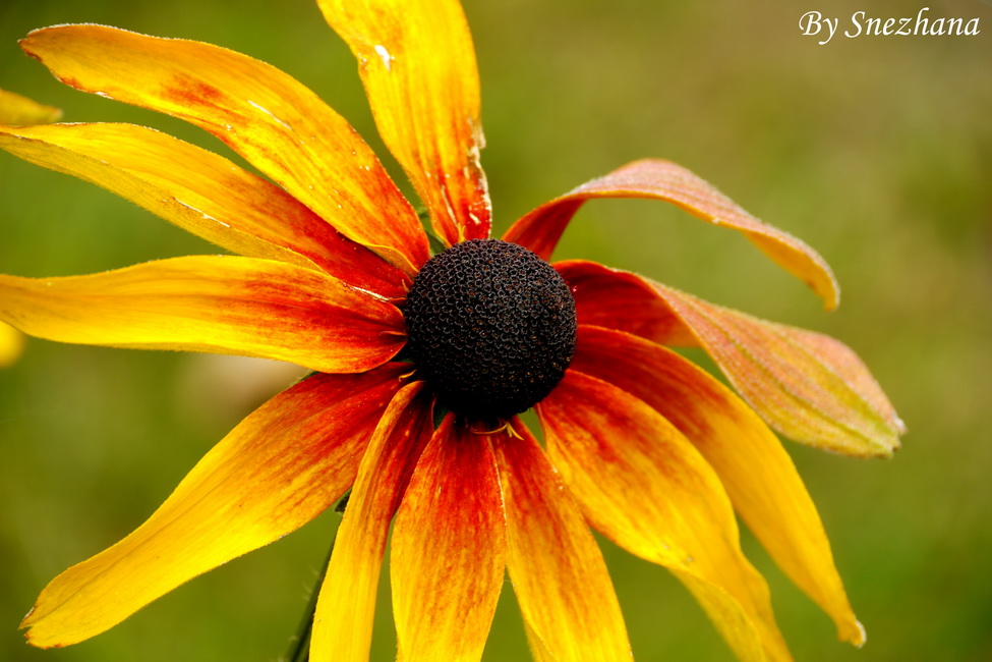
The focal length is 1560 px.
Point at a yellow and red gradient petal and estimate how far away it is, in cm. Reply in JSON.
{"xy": [246, 125], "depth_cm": 15.8}
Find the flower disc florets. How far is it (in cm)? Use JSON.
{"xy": [490, 327], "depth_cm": 15.7}
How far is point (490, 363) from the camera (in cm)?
15.7
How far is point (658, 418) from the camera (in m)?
0.168
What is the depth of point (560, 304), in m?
0.159
